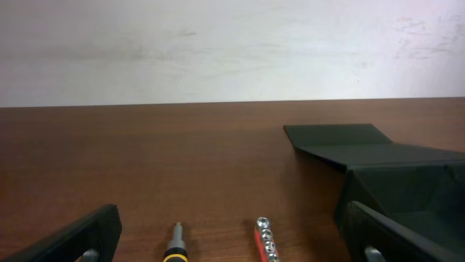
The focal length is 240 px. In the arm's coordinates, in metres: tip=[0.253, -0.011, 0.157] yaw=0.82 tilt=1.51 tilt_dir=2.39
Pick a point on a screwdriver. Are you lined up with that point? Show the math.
Screwdriver: pixel (179, 251)
Going straight down, the gripper lands: below the image
Error right in the image ≈ -0.052 m
Error up in the image ≈ 0.082 m
Image right, in the arm's axes = (cos(yaw), sin(yaw)) = (cos(0.82), sin(0.82)) = (0.682, 0.731)
Image up, in the arm's axes = (-sin(yaw), cos(yaw)) = (-0.731, 0.682)
Move = error right × image right + error up × image up = -0.052 × (0.682, 0.731) + 0.082 × (-0.731, 0.682) = (-0.095, 0.018) m
Goal = tip + move = (0.253, -0.011) + (-0.095, 0.018) = (0.158, 0.007) m
Distance to move = √((-0.095)² + 0.018²) = 0.097 m
Lined up (within 0.02 m)? 0.097 ≥ 0.02, so no
